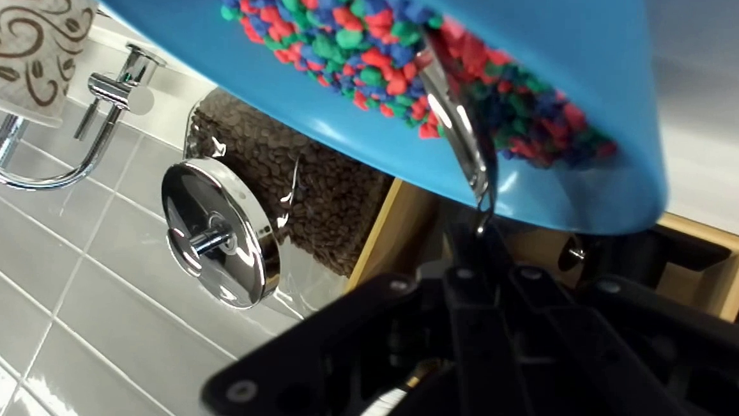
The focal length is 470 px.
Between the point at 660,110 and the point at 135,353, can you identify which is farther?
the point at 135,353

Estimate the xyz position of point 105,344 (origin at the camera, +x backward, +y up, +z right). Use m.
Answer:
(-0.664, -0.189, -0.366)

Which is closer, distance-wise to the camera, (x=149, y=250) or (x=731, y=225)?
(x=731, y=225)

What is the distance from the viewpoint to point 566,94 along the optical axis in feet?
0.225

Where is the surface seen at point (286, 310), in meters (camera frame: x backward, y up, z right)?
(-0.566, -0.123, -0.099)

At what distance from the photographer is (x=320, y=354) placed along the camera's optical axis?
0.309 ft

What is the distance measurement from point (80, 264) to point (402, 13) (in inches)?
29.33

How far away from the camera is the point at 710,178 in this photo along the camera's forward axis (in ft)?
0.768

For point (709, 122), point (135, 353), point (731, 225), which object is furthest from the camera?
point (135, 353)

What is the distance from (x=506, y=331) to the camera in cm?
9.5

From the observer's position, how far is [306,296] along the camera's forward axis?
44.5 centimetres

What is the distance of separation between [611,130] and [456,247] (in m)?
0.077

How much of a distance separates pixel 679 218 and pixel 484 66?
0.248 metres

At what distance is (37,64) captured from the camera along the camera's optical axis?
0.683ft

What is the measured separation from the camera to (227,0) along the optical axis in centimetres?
17.0

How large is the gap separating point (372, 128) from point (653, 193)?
0.470ft

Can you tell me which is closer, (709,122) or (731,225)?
(709,122)

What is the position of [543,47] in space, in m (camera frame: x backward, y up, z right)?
(-0.064, 0.022, 0.024)

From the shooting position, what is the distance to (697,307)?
1.159 feet

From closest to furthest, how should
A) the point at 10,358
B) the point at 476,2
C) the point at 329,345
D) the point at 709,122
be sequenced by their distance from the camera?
the point at 476,2 < the point at 329,345 < the point at 709,122 < the point at 10,358

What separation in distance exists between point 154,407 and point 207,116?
16.74 inches

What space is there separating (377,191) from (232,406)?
1.060 ft

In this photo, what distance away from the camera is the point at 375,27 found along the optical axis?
5.48 inches
